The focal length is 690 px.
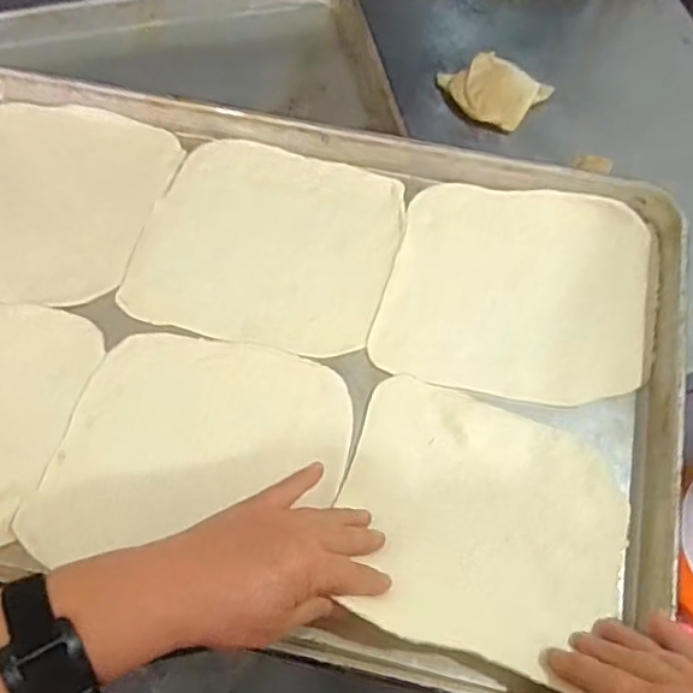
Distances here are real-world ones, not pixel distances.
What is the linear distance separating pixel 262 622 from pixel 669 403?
315 mm

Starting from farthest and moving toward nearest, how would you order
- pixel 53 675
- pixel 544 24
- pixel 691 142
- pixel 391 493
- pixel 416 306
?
pixel 544 24, pixel 691 142, pixel 416 306, pixel 391 493, pixel 53 675

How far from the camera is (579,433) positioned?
483mm

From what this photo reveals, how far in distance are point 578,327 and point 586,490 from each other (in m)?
0.129

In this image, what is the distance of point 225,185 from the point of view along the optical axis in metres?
0.583

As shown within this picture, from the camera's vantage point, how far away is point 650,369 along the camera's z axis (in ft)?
1.696

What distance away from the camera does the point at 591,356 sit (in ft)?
1.706

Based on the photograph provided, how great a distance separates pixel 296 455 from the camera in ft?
1.525

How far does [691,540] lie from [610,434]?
686mm

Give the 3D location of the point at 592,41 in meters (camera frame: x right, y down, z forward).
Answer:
(0.304, -0.373, 0.952)

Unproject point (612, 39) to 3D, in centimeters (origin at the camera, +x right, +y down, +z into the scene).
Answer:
(32.1, -36.6, 92.8)

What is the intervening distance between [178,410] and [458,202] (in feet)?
0.917

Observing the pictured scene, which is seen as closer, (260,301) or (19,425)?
(19,425)

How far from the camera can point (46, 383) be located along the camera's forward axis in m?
0.481

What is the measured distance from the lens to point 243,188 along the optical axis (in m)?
0.583

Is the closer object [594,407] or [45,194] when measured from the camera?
[594,407]

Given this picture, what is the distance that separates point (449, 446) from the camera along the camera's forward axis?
18.73 inches

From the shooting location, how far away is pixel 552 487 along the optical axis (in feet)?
1.524

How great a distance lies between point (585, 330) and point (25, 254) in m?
0.429

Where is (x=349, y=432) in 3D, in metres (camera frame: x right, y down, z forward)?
(0.002, 0.061, 0.476)

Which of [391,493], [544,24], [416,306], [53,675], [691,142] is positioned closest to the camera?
[53,675]

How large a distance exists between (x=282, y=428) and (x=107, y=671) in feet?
0.673

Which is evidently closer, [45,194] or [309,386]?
[309,386]
